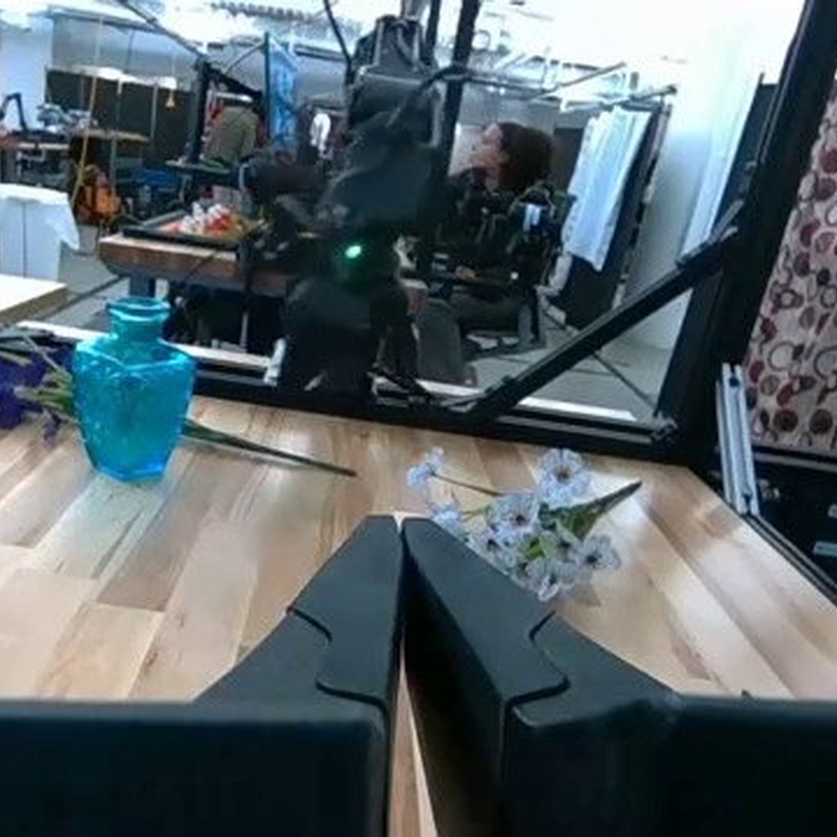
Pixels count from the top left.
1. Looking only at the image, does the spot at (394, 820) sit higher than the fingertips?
no
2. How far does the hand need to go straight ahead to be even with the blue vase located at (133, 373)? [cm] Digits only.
38.9
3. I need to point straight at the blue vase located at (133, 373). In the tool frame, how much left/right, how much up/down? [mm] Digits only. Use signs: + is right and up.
(-148, -84)
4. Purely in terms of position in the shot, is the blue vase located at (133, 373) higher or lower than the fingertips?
higher
